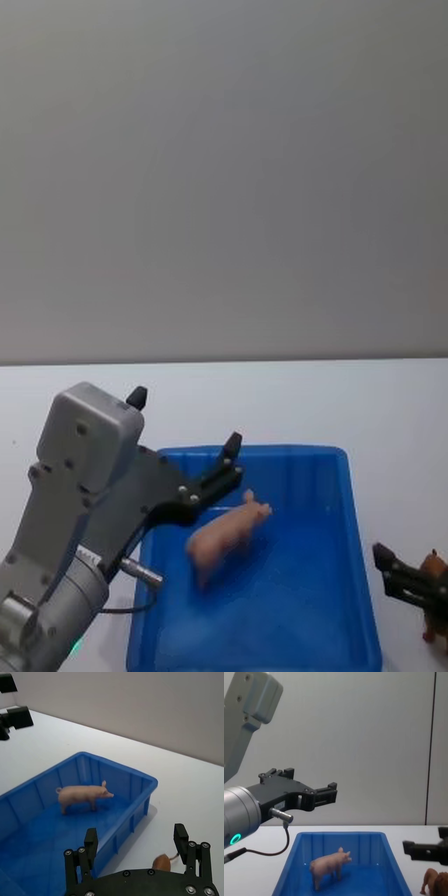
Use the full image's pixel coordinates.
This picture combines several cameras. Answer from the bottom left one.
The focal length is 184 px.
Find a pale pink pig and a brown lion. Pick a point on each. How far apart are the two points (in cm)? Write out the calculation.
Pale pink pig: at (82, 797), depth ≈ 31.7 cm
Brown lion: at (161, 862), depth ≈ 21.8 cm
Difference in the image plane ≈ 13.9 cm
Depth difference = 31.7 − 21.8 = 9.9 cm
Distance = √(difference in the image plane² + depth difference²) = √(13.9² + 9.9²) = 17.1 cm
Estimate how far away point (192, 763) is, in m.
0.48
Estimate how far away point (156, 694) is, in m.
0.47
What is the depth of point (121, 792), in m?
0.36
